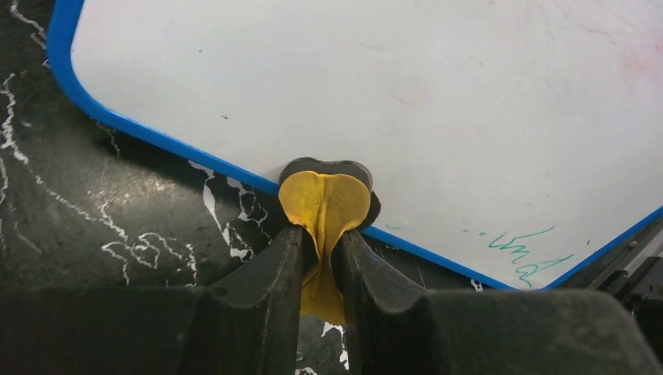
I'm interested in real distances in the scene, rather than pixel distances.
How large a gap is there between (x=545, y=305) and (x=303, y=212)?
0.10m

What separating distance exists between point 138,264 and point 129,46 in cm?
8.4

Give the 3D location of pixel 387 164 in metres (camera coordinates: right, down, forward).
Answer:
(0.026, -0.011, 0.141)

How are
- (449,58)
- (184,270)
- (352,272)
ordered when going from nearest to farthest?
1. (352,272)
2. (449,58)
3. (184,270)

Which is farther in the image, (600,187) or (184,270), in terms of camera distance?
(600,187)

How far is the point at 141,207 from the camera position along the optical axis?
0.14 metres

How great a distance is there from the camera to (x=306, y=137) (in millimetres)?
127

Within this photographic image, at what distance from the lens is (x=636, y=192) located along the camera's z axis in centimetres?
18.3

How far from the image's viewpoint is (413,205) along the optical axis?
157 millimetres

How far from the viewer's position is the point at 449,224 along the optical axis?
0.17 m

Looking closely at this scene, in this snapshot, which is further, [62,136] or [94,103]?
[62,136]

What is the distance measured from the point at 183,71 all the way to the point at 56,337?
0.09 metres

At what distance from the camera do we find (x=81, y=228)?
0.13 meters

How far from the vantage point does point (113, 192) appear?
0.447ft

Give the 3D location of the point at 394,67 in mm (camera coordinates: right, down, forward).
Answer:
(24, -43, 117)

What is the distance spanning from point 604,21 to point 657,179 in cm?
11.2

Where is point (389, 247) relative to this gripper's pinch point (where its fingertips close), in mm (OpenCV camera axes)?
(40, 15, 47)

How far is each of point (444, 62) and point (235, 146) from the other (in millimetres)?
81

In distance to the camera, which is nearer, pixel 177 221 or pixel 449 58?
pixel 449 58

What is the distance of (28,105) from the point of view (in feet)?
0.42

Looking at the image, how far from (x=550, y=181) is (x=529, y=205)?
0.050 feet

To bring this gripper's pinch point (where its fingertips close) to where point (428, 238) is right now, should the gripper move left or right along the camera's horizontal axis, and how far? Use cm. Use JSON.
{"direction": "right", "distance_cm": 5.5}

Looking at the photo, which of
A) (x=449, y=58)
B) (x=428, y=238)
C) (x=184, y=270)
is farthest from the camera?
(x=428, y=238)

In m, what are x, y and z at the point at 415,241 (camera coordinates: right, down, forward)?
(0.046, 0.026, 0.173)

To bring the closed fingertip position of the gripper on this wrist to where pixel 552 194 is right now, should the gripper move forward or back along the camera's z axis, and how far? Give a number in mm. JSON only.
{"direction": "forward", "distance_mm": 22}

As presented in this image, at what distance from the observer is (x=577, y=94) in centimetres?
13.7

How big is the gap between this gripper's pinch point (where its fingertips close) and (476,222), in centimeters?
8.3
